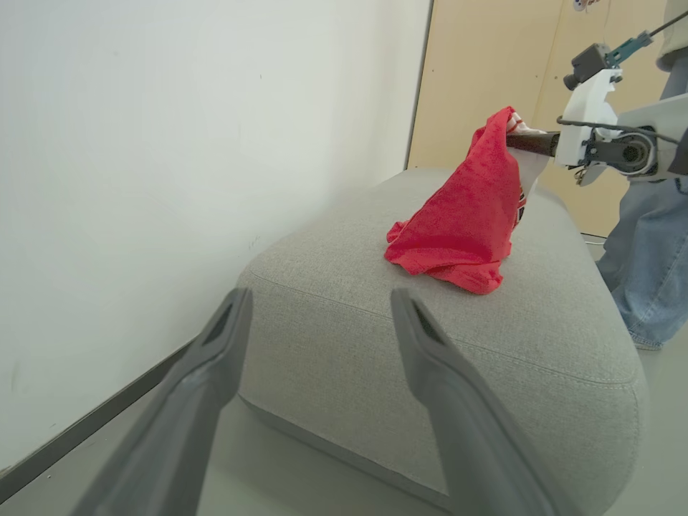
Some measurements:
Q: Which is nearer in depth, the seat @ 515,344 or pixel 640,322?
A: the seat @ 515,344
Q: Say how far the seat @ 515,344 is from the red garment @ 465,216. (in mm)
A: ~167 mm
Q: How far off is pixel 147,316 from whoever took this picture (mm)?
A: ~689 mm
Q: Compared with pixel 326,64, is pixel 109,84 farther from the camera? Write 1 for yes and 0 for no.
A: 0
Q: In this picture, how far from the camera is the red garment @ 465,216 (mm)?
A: ~451 mm
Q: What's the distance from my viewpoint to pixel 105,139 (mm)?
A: ~535 mm
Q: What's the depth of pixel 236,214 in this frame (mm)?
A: ~861 mm
